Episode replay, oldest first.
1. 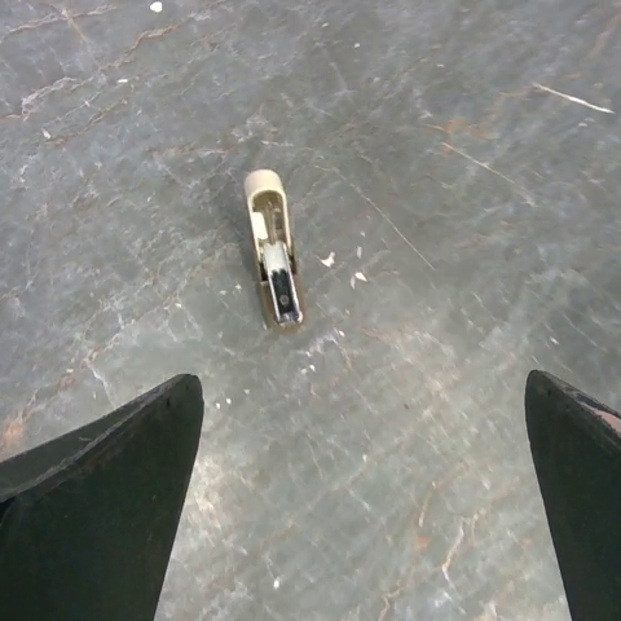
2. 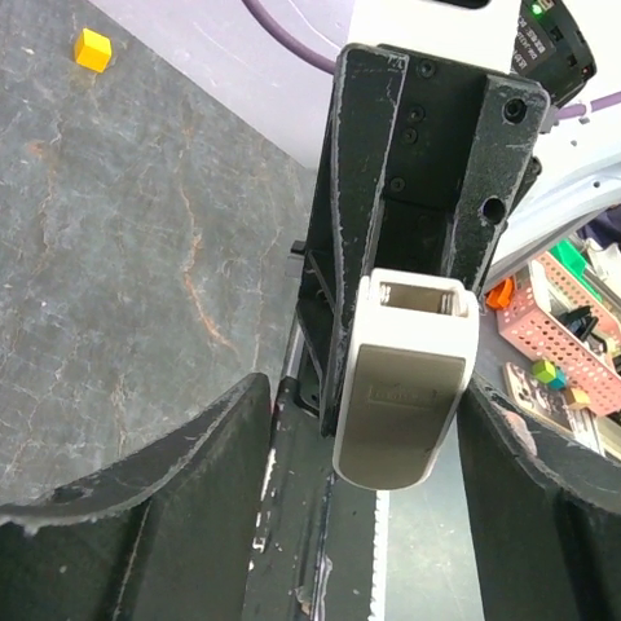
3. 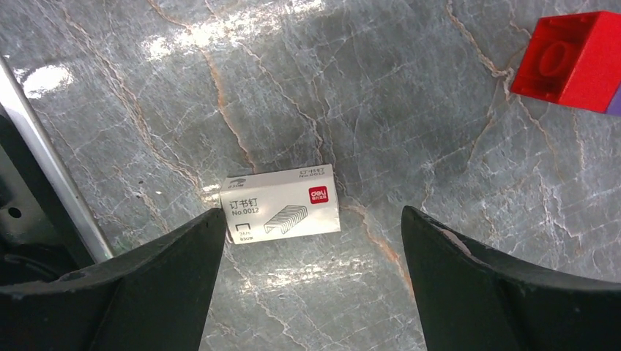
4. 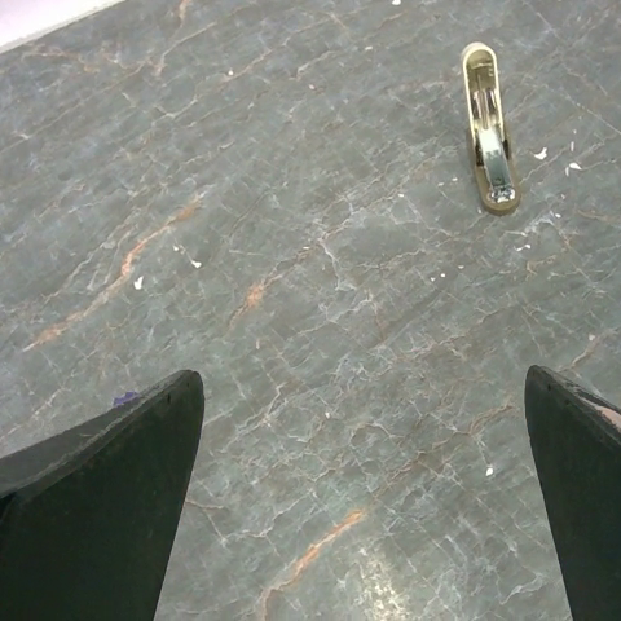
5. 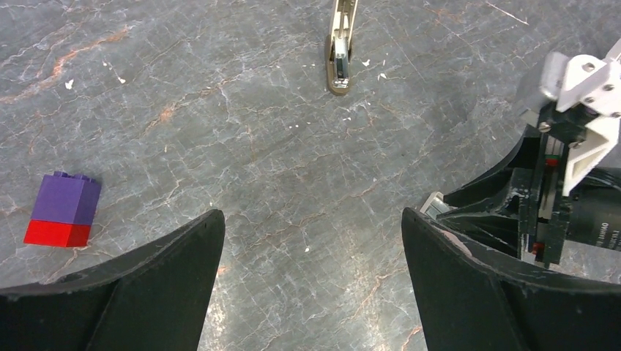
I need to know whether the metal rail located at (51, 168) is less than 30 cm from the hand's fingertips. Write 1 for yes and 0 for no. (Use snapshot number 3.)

1

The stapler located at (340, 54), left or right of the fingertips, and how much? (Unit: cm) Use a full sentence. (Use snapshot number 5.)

The off-center distance of the stapler located at (340, 54) from the gripper centerline is 3.2 cm to the right.

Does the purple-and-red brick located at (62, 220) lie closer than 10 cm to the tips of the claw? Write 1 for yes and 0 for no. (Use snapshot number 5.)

0

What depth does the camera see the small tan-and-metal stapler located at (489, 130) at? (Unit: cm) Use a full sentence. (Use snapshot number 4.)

The range from the camera to the small tan-and-metal stapler located at (489, 130) is 38.8 cm.

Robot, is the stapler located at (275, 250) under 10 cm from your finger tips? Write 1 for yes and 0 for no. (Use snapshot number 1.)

0

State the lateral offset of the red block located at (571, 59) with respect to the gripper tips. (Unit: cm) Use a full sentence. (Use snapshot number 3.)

The left/right displacement of the red block located at (571, 59) relative to the tool tip is 9.6 cm to the right.

